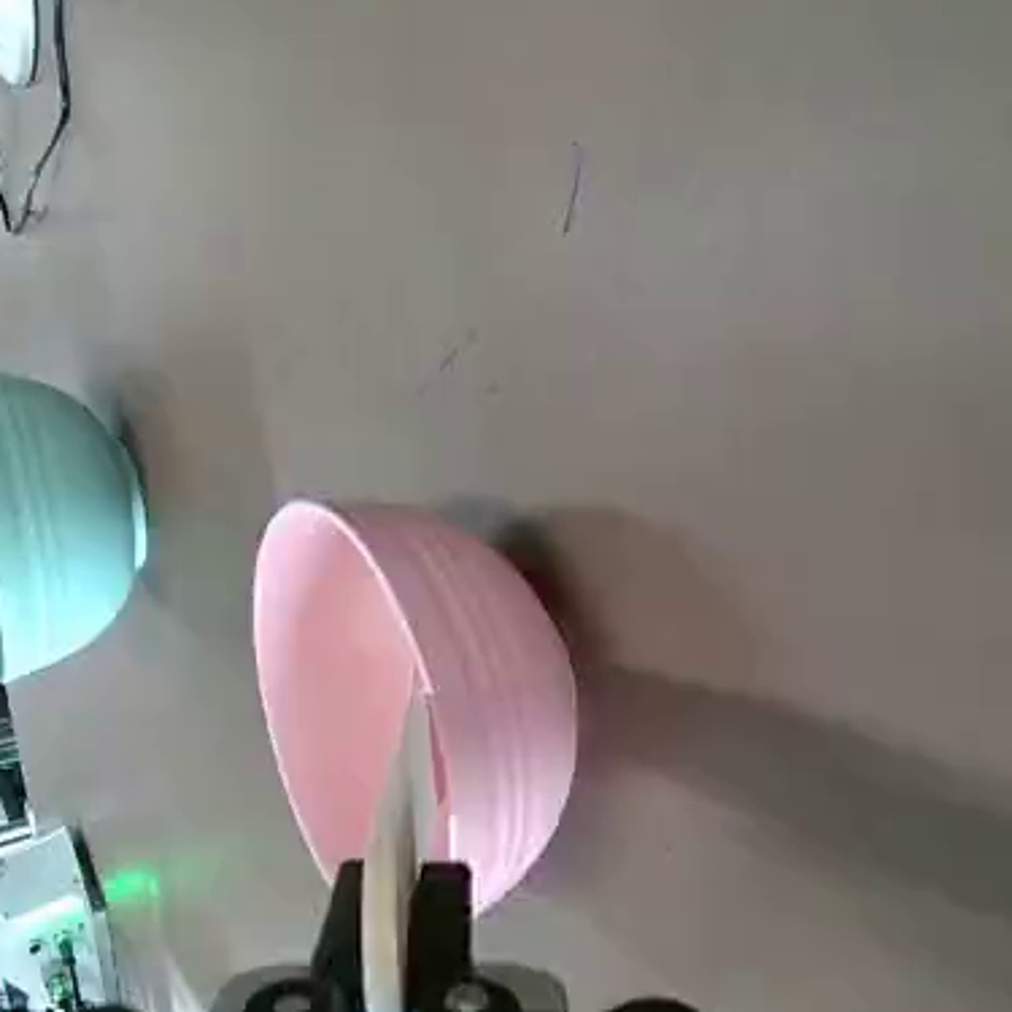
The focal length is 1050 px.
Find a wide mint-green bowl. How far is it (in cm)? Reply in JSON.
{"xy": [44, 487], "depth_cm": 58.1}
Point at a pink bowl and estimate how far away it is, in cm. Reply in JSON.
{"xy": [416, 630], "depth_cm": 22.6}
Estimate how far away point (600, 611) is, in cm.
26.1
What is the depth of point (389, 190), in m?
0.32
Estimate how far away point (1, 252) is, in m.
0.97
